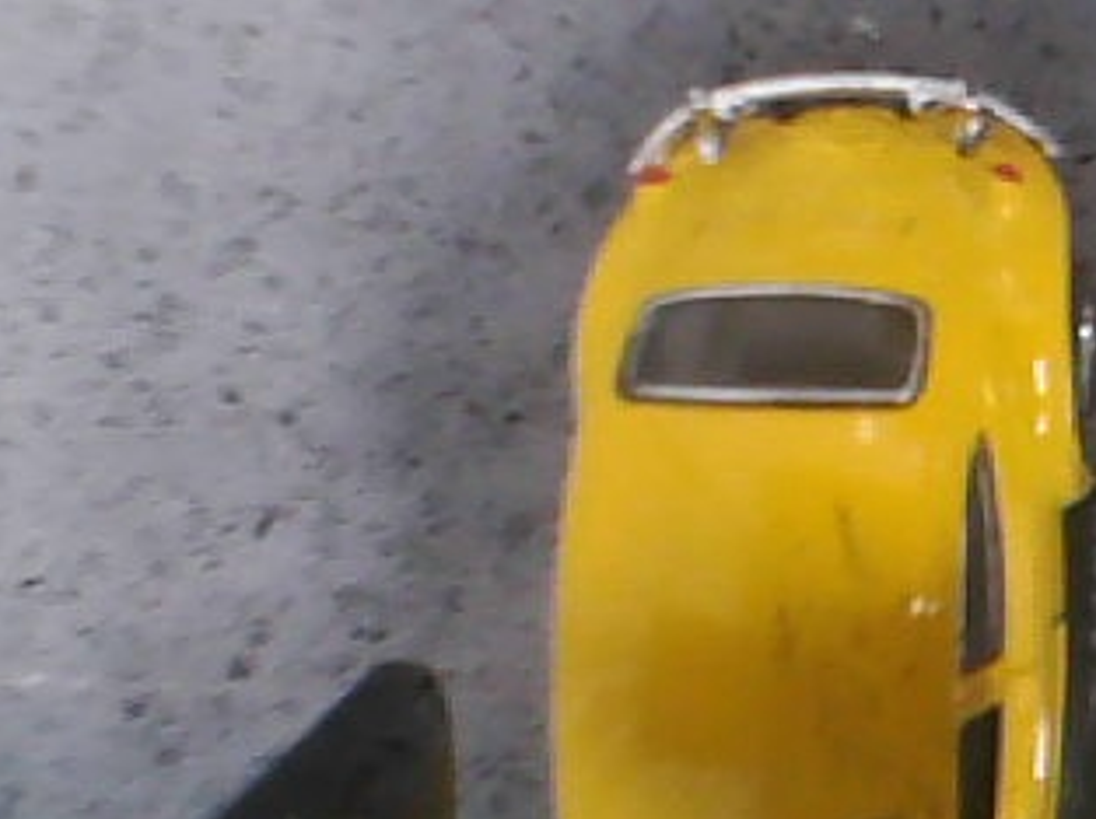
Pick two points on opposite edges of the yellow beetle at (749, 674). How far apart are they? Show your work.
Physical size ≈ 3.8 cm
Endpoints: (555, 673), (1069, 676)
Size in the image = √((1069 - 555)² + (676 - 673)²) = 514 px
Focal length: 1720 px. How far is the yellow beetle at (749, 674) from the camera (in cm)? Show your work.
Distance = focal length · physical size / size in the image = 1720 · 3.8 / 514 = 12.7 cm
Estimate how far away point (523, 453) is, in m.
0.18
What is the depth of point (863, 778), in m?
0.12
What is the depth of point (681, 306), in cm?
13.0
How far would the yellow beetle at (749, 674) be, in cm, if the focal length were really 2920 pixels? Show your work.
Distance = focal length · physical size / size in the image = 2920 · 3.8 / 514 = 21.6 cm
